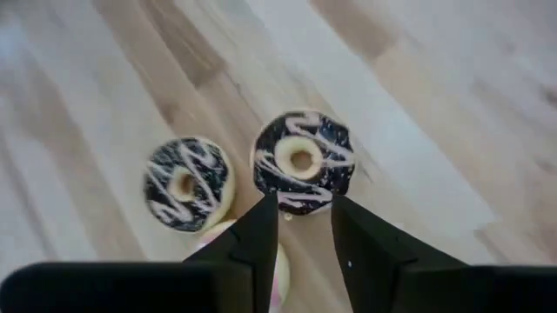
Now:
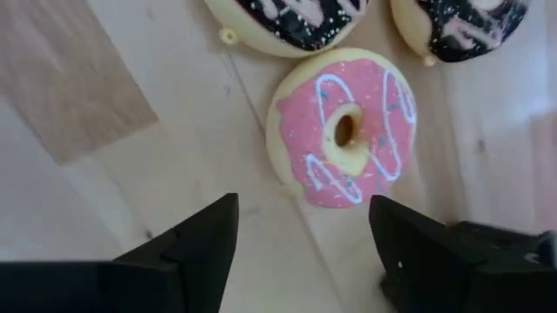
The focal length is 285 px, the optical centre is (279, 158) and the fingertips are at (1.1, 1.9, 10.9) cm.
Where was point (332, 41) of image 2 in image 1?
[207, 224]
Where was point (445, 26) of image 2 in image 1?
[275, 198]
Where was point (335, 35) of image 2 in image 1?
[205, 221]
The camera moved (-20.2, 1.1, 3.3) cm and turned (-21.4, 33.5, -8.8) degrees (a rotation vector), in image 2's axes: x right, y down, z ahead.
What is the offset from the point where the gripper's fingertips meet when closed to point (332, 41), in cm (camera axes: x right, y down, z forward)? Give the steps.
Same point in image 1: (207, 224)
Lens distortion: small
Corrected for the turn = (207, 224) rotated by (21.4, -33.5, 8.8) degrees = (-38, 84)
Parallax in x = -38 - 332 = -370 px
Pixels from centre = -38 - 279 = -317 px
Depth = (focal length * move right - pixels from centre * move ahead) / parallax = (285 * (-20.2) - (-317) * 3.3) / (-370) = (-5757 - (-1046.1)) / (-370) = -4710.9 / (-370) = 12.7 cm
Right of the camera = (x - centre x) * depth / focal length = (332 - 279) * 12.7 / 285 = 2.4 cm
Down from the camera = (y - centre y) * depth / focal length = (41 - 158) * 12.7 / 285 = -5.2 cm
Offset = (right, down, depth) - fingertips = (2.4, -5.2, 12.7) - (1.1, 1.9, 10.9) = (1.3, -7.1, 1.8) cm
Is that point where the fingertips would close? no
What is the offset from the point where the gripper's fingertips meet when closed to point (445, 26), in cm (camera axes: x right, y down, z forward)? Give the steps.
Same point in image 1: (275, 198)
Lens distortion: small
Corrected for the turn = (275, 198) rotated by (21.4, -33.5, 8.8) degrees = (82, 67)
Parallax in x = 82 - 445 = -363 px
Pixels from centre = 82 - 279 = -197 px
Depth = (focal length * move right - pixels from centre * move ahead) / parallax = (285 * (-20.2) - (-197) * 3.3) / (-363) = (-5757 - (-650.1)) / (-363) = -5106.9 / (-363) = 14.1 cm
Right of the camera = (x - centre x) * depth / focal length = (445 - 279) * 14.1 / 285 = 8.2 cm
Down from the camera = (y - centre y) * depth / focal length = (26 - 158) * 14.1 / 285 = -6.5 cm
Offset = (right, down, depth) - fingertips = (8.2, -6.5, 14.1) - (1.1, 1.9, 10.9) = (7.1, -8.4, 3.2) cm
Is that point where the fingertips would close? no
